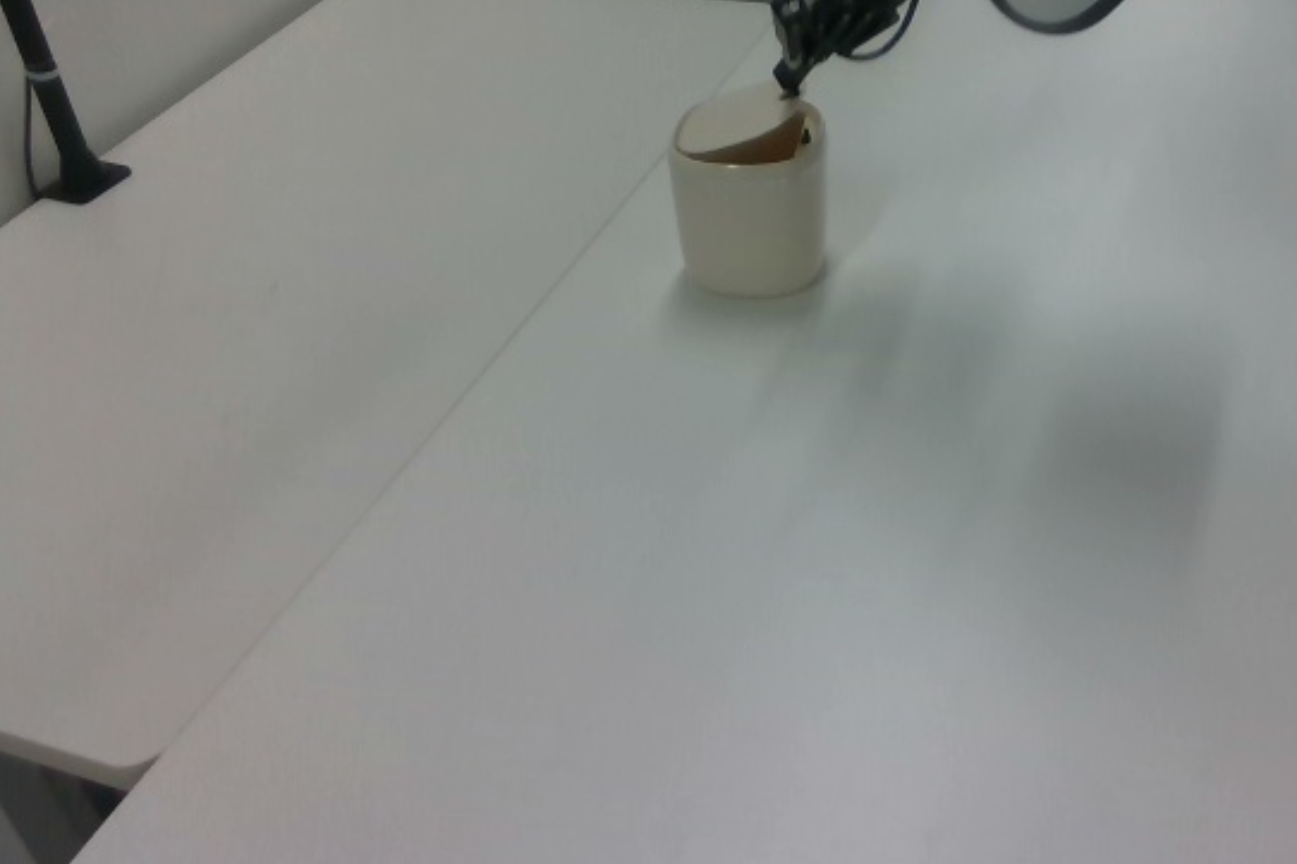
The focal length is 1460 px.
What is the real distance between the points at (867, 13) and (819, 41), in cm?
4.3
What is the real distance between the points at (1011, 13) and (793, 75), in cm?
26.8
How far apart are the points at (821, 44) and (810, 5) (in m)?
0.044
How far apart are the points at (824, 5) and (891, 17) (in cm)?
9.0
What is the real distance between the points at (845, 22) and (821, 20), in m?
0.019
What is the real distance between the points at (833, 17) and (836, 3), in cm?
1.7
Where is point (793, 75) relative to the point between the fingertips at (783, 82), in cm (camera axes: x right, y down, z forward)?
0.7, -0.2, -2.0
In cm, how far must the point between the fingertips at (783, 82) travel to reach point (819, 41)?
7.2
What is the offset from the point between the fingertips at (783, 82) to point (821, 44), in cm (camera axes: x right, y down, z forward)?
2.9, -1.9, -6.5
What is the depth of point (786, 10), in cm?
110.7
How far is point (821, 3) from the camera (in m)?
1.102
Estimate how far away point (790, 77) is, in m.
1.191
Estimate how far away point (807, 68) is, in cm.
118.3
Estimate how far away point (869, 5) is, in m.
1.092
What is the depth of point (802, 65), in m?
1.178
